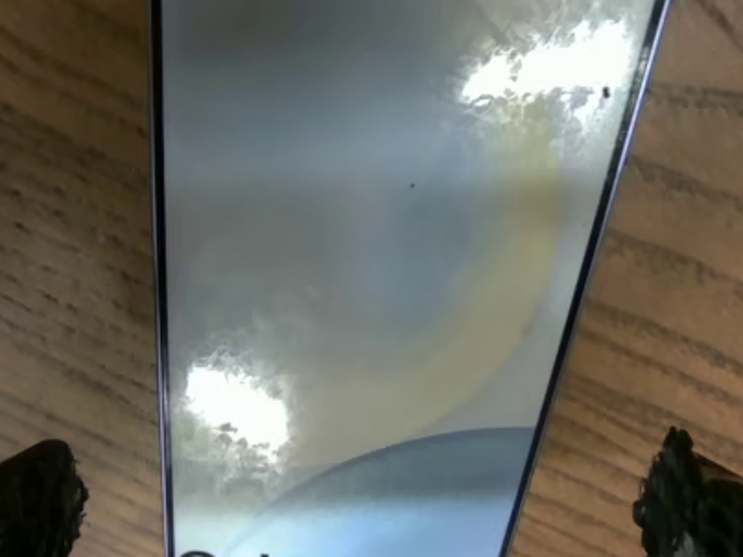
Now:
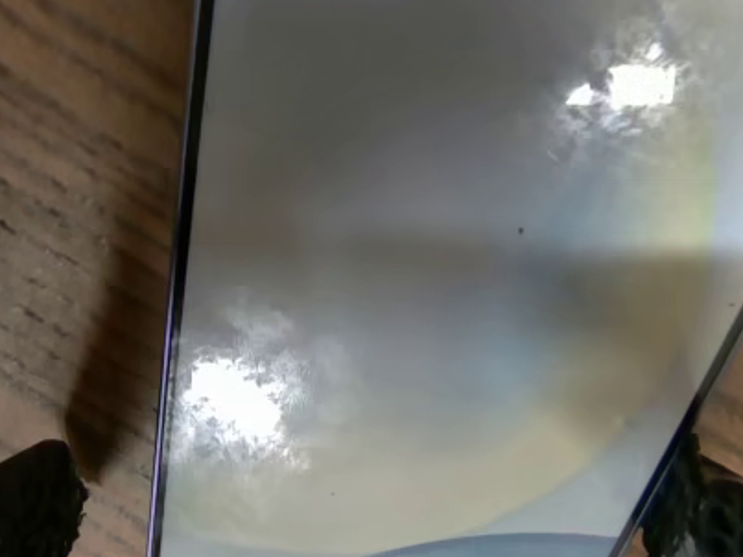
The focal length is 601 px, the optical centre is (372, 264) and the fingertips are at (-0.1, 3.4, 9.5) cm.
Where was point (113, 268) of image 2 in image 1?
[108, 252]
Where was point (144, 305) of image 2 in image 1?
[136, 279]
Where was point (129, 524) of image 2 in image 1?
[144, 466]
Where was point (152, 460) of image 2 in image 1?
[156, 406]
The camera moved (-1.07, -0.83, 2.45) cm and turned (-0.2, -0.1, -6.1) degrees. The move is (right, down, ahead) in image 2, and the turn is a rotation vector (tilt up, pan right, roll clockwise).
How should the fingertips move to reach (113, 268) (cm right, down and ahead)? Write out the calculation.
Same point in image 1: (108, 252)
Lens distortion: small
Without the rotation = (108, 252) rotated by (0.2, 0.1, 6.1) degrees = (112, 222)
Disparity in y = 222 - 268 = -46 px
Pixels from centre = 222 - 264 = -42 px
Depth = (focal length · move down - pixels from centre · move ahead) / disparity = (601 · (-0.83) - (-42) · 2.45) / (-46) = (-498.83 - (-102.9)) / (-46) = -395.93 / (-46) = 8.6 cm
Right of the camera = (x - centre x) · depth / focal length = (113 - 372) · 8.6 / 601 = -3.7 cm
Down from the camera = (y - centre y) · depth / focal length = (268 - 264) · 8.6 / 601 = 0.1 cm
Offset = (right, down, depth) - fingertips = (-3.7, 0.1, 8.6) - (-0.1, 3.4, 9.5) = (-3.6, -3.3, -0.9) cm
If I closed now, would that point be between the fingertips? no
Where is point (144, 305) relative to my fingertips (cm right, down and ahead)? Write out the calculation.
Same point in image 1: (136, 279)
Lens distortion: small
Without the rotation = (136, 279) rotated by (0.2, 0.1, 6.1) degrees = (137, 252)
Disparity in y = 252 - 305 = -53 px
Pixels from centre = 252 - 264 = -12 px
Depth = (focal length · move down - pixels from centre · move ahead) / disparity = (601 · (-0.83) - (-12) · 2.45) / (-53) = (-498.83 - (-29.4)) / (-53) = -469.43 / (-53) = 8.9 cm
Right of the camera = (x - centre x) · depth / focal length = (144 - 372) · 8.9 / 601 = -3.4 cm
Down from the camera = (y - centre y) · depth / focal length = (305 - 264) · 8.9 / 601 = 0.6 cm
Offset = (right, down, depth) - fingertips = (-3.4, 0.6, 8.9) - (-0.1, 3.4, 9.5) = (-3.3, -2.8, -0.6) cm
If I closed now, would that point be between the fingertips? no
